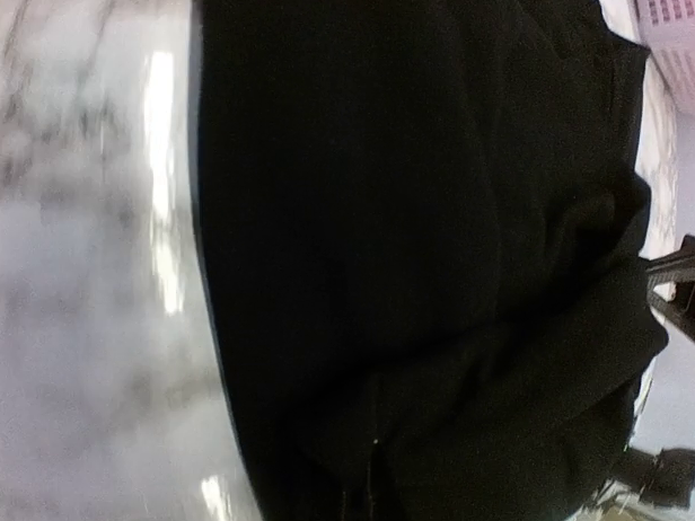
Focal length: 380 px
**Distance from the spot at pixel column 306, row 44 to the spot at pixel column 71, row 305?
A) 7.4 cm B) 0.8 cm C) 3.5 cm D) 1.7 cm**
A)

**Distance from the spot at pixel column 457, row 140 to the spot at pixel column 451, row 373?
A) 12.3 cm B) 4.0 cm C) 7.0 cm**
C)

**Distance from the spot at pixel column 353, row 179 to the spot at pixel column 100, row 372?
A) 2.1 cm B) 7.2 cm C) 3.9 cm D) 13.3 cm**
B)

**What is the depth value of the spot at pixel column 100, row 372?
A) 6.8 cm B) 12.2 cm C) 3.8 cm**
A)

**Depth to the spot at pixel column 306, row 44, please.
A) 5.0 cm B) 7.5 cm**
B)

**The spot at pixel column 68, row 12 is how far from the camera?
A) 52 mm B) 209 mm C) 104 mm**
A)

